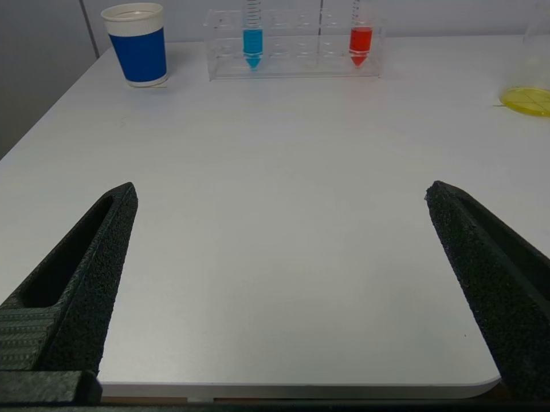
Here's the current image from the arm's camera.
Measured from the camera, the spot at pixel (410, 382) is 21.1 cm away.
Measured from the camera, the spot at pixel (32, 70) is 72.3 cm away.
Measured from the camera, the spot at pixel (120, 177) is 35.5 cm away.
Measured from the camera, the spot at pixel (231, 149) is 39.0 cm away.
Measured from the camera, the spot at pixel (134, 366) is 21.7 cm away.
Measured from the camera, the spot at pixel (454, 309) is 24.7 cm away.
